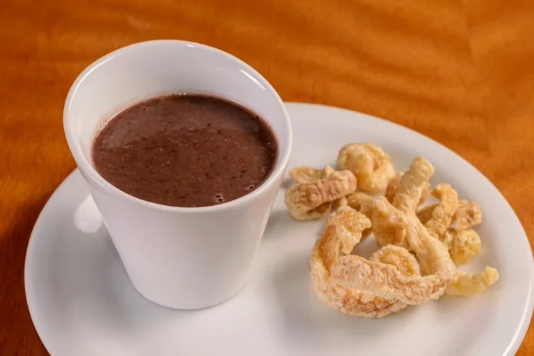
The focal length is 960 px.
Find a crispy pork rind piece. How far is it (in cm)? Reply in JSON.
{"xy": [393, 276], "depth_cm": 33.5}
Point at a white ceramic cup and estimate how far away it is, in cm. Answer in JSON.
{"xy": [161, 230], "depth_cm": 31.4}
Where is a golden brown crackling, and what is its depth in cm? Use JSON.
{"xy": [318, 192], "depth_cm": 37.5}
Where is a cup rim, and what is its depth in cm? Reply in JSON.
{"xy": [151, 204], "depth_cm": 30.7}
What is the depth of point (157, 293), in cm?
34.6
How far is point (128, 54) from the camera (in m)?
0.355
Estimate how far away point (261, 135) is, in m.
0.354
